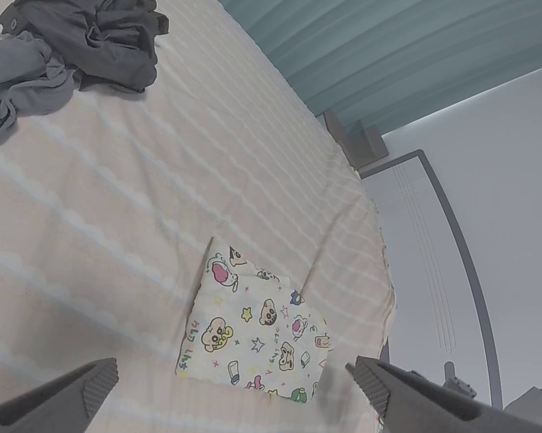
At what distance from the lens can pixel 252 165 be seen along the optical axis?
58.6 cm

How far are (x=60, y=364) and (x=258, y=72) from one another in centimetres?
103.3

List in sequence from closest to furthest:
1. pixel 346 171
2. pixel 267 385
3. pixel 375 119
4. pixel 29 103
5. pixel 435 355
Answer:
pixel 29 103, pixel 267 385, pixel 435 355, pixel 346 171, pixel 375 119

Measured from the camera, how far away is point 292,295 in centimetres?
44.9

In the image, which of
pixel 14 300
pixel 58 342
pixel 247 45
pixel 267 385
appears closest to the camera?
pixel 14 300

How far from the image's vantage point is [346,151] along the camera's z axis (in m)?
1.56

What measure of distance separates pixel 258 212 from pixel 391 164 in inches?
51.92

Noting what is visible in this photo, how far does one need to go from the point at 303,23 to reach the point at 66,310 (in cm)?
159.9

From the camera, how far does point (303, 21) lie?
1.22 metres

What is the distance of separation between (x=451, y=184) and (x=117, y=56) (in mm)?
1511

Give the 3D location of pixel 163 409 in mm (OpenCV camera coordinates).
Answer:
(-118, 221, 224)

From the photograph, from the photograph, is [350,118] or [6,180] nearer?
[6,180]

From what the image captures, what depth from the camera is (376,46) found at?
130.1cm

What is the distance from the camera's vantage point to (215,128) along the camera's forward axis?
1.707ft

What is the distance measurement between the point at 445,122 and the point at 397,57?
525 millimetres

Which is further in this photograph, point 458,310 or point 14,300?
point 458,310

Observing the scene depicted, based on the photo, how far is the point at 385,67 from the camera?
140.1 cm

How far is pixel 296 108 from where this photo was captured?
3.672ft

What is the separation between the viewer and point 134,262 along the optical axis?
0.27 m

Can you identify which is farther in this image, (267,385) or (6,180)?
(267,385)

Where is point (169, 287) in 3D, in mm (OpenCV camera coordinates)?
(-129, 91, 300)

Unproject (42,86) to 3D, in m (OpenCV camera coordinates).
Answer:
(-0.247, -0.154, 0.198)

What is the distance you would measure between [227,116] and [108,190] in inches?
15.05
